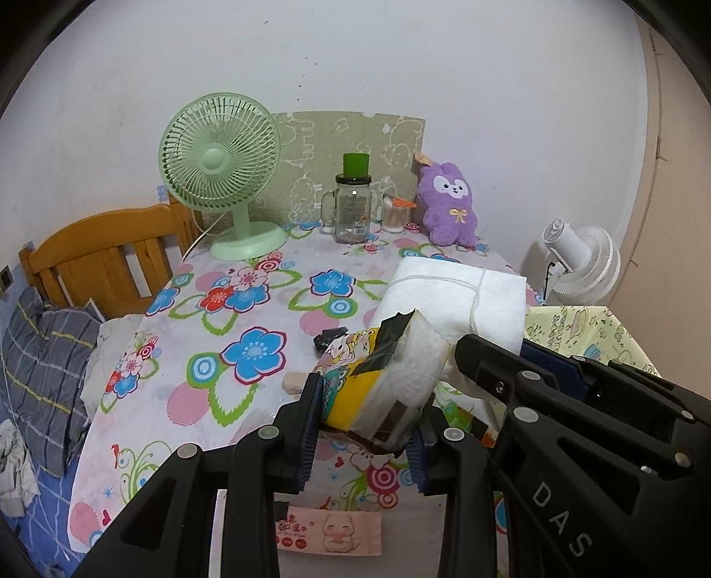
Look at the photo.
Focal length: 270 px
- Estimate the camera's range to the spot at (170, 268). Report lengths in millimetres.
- The spot at (170, 268) sits about 650 mm away.
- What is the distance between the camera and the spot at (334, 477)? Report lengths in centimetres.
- Its depth is about 20.3 cm.
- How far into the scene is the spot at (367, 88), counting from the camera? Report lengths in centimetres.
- About 47.1 cm.
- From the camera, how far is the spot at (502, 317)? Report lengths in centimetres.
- Maybe 11.6 cm.
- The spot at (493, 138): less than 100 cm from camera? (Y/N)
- Y
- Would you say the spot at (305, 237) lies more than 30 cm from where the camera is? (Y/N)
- Y
